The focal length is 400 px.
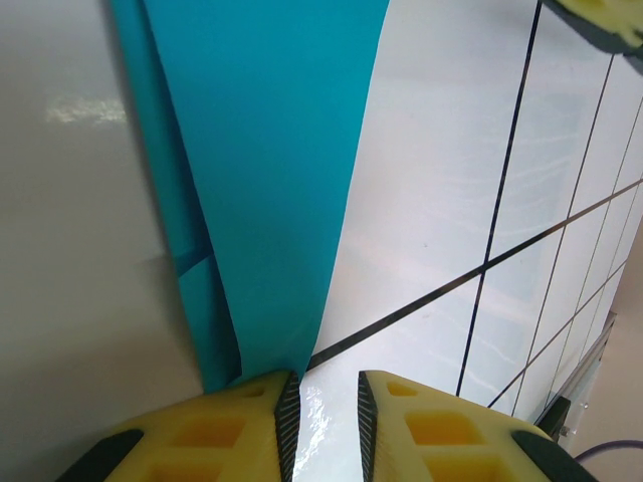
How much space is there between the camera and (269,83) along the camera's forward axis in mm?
66

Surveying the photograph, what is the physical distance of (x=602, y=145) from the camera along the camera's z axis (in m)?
0.23

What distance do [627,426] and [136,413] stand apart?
0.72 metres

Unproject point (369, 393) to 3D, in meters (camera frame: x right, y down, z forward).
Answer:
(0.010, 0.029, 0.078)

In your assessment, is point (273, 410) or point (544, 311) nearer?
point (273, 410)

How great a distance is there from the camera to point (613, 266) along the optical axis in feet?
1.27

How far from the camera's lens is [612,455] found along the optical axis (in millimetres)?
577

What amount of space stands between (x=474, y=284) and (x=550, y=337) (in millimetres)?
172

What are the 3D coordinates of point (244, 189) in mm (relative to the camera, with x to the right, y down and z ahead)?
(-13, -9, 68)

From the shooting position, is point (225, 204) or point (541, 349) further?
point (541, 349)

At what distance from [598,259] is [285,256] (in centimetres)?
33.9

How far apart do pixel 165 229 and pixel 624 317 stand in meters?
0.65

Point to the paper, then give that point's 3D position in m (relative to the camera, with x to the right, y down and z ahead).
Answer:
[271, 181], at (-0.009, -0.011, 0.071)

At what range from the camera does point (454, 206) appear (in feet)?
0.41

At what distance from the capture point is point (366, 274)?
103 mm

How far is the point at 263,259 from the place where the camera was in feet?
0.24

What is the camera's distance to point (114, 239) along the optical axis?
0.06 meters

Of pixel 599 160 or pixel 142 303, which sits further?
pixel 599 160
